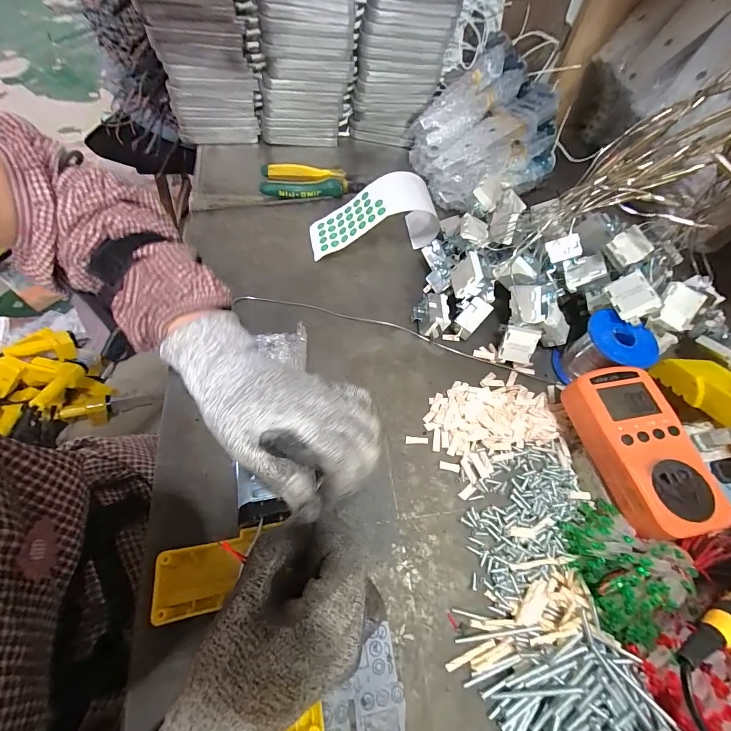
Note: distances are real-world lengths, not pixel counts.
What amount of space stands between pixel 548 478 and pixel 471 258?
0.212 metres

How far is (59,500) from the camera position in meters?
0.287

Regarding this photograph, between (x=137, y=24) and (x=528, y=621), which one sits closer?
(x=528, y=621)

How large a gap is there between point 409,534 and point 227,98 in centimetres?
56.5

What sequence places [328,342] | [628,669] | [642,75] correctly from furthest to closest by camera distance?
[642,75] → [328,342] → [628,669]

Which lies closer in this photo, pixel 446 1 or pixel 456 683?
pixel 456 683

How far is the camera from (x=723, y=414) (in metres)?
0.300

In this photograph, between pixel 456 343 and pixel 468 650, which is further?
pixel 456 343

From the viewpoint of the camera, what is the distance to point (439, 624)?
259 millimetres

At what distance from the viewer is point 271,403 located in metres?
0.218

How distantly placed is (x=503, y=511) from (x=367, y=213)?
33.0cm

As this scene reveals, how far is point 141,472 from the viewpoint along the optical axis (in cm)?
42.8

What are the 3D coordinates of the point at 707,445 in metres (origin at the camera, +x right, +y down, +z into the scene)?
(0.291, 0.068, 0.296)

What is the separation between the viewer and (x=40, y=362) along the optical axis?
90.3 cm

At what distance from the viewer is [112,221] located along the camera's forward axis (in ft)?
0.869

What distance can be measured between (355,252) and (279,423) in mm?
274

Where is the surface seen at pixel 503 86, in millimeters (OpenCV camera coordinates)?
(181, -368, 459)

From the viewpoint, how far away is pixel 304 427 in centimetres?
20.8

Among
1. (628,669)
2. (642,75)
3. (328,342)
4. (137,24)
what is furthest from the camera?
(137,24)

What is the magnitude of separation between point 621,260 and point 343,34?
410mm

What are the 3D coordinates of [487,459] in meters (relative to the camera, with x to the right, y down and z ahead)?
(0.109, 0.084, 0.311)

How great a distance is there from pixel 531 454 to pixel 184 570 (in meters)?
0.301

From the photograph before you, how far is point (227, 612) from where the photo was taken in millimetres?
184
